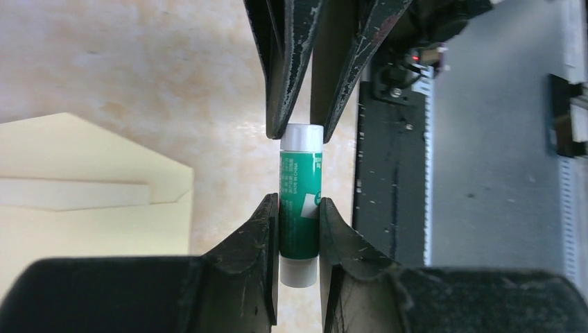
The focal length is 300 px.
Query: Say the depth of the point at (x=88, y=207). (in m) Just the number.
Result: 0.268
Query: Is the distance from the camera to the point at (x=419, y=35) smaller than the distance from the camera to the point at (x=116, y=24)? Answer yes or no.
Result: No.
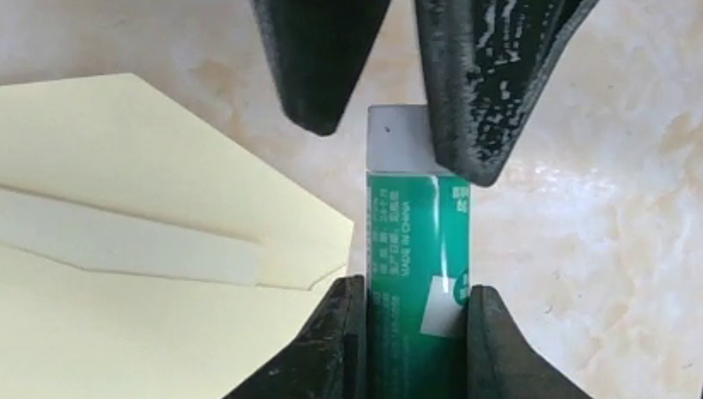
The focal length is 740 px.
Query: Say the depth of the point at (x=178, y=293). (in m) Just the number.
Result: 0.331
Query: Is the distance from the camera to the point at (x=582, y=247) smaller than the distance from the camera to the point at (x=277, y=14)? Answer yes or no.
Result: No.
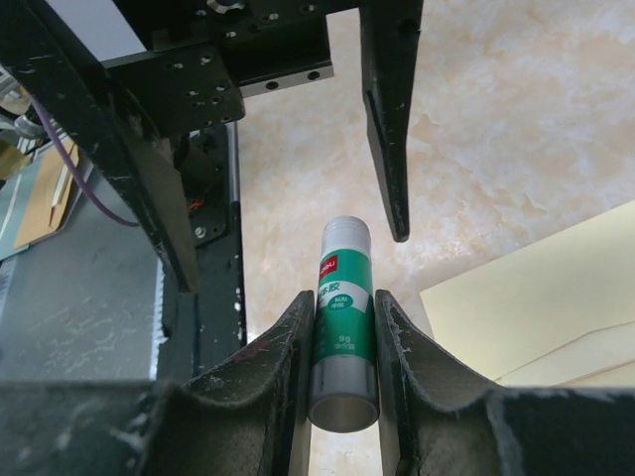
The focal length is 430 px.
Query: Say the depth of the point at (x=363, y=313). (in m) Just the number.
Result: 0.131
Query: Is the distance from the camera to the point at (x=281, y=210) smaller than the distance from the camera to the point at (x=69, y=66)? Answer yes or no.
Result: No.
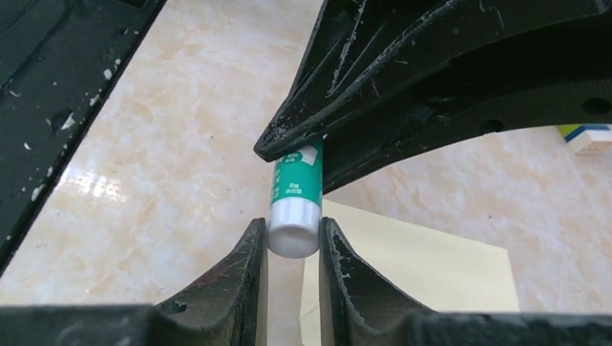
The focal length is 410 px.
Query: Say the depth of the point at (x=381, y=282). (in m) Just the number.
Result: 0.092
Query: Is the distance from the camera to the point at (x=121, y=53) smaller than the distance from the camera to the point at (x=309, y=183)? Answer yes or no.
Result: No.
